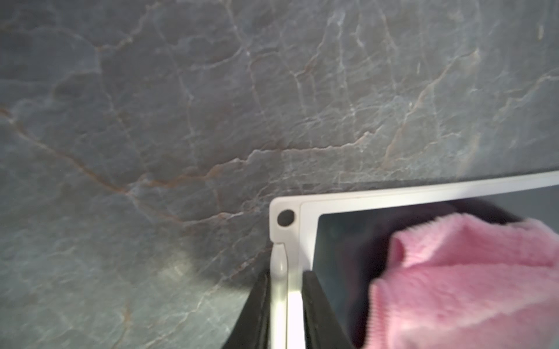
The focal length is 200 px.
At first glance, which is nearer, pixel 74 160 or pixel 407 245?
pixel 74 160

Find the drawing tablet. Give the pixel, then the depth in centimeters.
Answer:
(307, 238), 9.0 centimeters

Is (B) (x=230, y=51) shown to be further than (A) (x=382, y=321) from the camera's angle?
No

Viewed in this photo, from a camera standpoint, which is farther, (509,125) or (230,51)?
(509,125)

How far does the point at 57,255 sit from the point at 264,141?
0.277 ft

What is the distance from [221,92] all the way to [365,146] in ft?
0.204

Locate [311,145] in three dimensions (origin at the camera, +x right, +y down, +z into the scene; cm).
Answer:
(1.3, -1.0, 8.0)

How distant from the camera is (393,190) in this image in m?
0.095

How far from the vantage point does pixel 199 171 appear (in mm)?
73

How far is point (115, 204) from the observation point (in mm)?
70

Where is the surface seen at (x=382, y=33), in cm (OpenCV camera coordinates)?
(3.9, -4.9, 7.4)

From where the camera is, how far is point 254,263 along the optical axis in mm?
90

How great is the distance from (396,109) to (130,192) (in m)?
0.110

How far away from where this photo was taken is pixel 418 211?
10.0cm

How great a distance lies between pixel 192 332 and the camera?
94 mm

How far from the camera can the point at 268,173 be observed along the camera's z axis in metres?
0.080

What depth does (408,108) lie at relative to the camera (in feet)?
0.280
